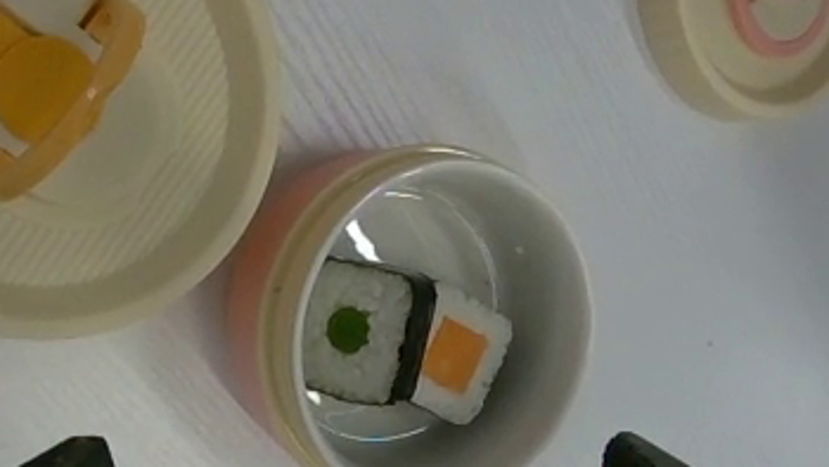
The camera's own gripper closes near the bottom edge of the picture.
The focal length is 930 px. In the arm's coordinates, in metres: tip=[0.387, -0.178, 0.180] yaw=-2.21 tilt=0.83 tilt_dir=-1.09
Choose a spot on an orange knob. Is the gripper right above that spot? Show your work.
Orange knob: pixel (24, 65)
Where the gripper would land: (142, 336)
Offset right in the image: about -0.038 m
Offset up in the image: about 0.071 m
Image right, in the arm's axes = (cos(yaw), sin(yaw)) = (cos(-2.21), sin(-2.21)) = (-0.597, -0.803)
Image up, in the arm's axes = (-sin(yaw), cos(yaw)) = (0.803, -0.597)
Move = offset right * image right + offset up * image up = -0.038 * (-0.597, -0.803) + 0.071 * (0.803, -0.597) = (0.080, -0.012) m
Goal = tip + move = (0.387, -0.178) + (0.080, -0.012) = (0.467, -0.190) m
Distance to move = sqrt(0.080^2 + (-0.012)^2) = 0.081 m
Lined up (within 0.02 m)? 0.081 >= 0.02, so no
